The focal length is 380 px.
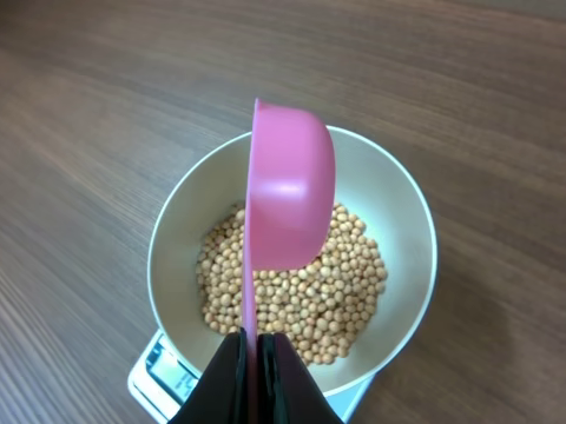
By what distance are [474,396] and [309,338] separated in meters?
0.115

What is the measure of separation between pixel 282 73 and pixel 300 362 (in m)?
0.386

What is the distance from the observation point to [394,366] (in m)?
0.271

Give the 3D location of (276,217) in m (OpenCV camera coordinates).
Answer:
(-0.002, 0.002, 0.133)

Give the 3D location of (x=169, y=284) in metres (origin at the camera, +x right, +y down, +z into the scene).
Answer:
(-0.073, 0.046, 0.239)

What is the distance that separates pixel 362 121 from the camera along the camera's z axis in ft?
1.204

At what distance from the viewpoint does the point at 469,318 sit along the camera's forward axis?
0.275 m

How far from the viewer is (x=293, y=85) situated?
407 millimetres

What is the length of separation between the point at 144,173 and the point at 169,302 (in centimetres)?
20.9

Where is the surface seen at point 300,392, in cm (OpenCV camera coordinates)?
(0.3, 3.0, 6.4)

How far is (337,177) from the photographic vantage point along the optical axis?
10.68 inches

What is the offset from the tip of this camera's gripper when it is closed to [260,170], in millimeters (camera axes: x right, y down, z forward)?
(-2, -49, 36)

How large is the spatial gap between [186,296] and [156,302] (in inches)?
1.24

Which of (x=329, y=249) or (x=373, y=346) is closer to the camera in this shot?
(x=373, y=346)

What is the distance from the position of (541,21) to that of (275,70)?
10.12 inches

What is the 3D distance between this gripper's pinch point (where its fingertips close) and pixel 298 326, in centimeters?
15.4

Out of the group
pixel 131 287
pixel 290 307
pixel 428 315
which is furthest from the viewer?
pixel 131 287

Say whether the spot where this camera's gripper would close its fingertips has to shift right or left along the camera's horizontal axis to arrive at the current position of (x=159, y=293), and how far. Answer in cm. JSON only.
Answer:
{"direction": "left", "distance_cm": 6.8}

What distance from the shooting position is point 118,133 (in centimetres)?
43.5

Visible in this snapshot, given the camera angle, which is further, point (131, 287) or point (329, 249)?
point (131, 287)

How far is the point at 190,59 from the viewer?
464mm

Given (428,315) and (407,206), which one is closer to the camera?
(407,206)

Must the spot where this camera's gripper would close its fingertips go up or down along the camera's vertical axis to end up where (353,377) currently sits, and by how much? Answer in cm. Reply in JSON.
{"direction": "down", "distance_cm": 4.6}

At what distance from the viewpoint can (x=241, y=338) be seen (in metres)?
0.086

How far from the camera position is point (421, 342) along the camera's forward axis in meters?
0.275

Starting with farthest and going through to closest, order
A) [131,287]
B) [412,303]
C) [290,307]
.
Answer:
[131,287], [290,307], [412,303]

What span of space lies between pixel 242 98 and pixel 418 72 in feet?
0.588
